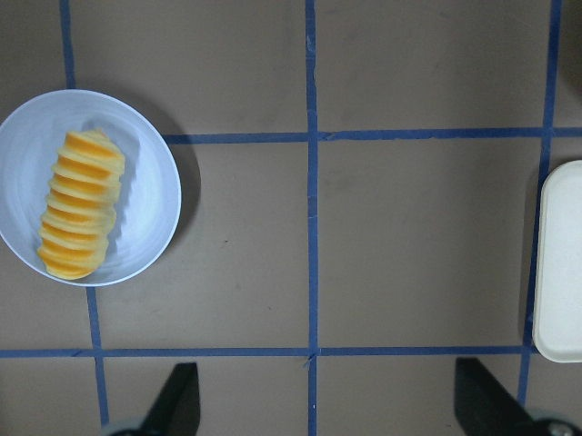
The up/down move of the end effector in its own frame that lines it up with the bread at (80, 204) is 0.048 m up.
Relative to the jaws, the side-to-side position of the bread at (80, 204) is 0.217 m to the left.
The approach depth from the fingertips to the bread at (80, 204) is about 0.249 m.
